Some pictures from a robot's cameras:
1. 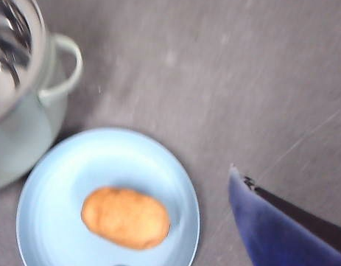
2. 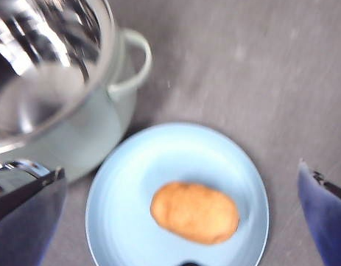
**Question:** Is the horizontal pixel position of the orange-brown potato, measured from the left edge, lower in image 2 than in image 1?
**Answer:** no

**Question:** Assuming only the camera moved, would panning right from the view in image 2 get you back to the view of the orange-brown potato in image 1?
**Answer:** yes

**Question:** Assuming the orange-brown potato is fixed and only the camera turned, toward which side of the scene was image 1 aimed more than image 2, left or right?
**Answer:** right

